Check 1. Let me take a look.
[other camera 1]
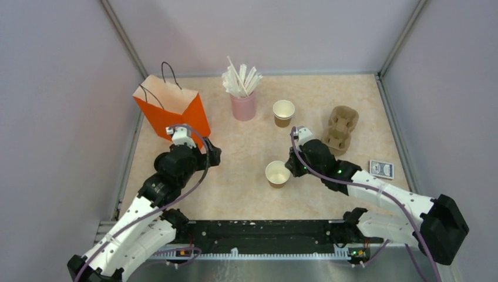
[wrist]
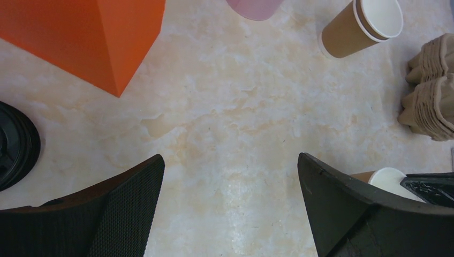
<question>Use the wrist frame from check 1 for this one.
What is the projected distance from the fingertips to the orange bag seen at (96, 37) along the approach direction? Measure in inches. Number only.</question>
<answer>2.9</answer>
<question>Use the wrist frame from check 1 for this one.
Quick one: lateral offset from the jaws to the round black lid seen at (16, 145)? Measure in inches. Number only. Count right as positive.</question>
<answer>-7.6</answer>
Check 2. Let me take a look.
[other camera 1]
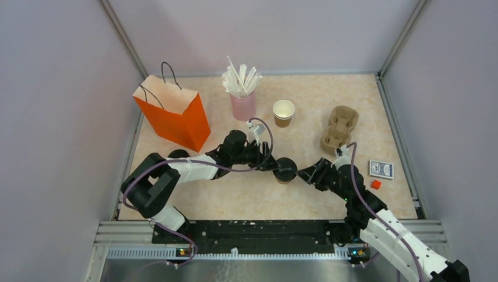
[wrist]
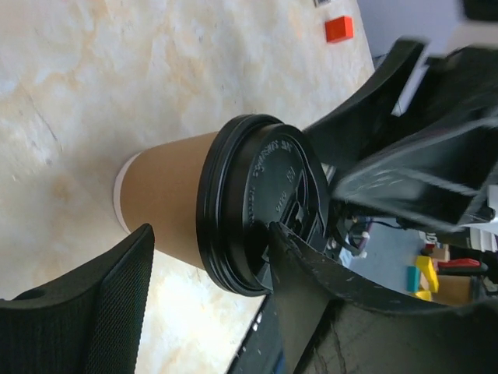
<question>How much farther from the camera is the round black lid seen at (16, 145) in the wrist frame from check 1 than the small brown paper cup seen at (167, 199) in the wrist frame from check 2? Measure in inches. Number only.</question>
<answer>1.8</answer>
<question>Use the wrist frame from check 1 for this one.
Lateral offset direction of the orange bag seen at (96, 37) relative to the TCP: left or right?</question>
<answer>left</answer>
